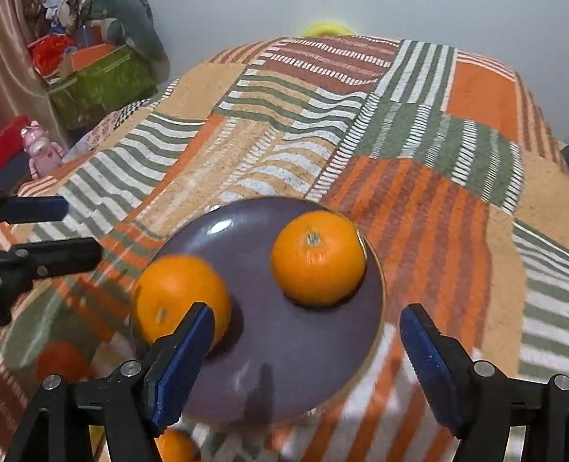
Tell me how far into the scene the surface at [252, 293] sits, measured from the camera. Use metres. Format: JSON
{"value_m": 0.221}
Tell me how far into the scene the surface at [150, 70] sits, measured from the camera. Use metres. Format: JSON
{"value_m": 1.337}
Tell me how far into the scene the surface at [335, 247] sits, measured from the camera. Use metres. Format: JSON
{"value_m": 0.184}
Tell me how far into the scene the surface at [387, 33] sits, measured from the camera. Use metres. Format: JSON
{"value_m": 0.913}
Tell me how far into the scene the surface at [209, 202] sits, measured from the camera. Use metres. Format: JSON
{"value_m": 0.288}
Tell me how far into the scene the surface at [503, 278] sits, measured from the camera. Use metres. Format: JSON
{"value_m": 0.189}
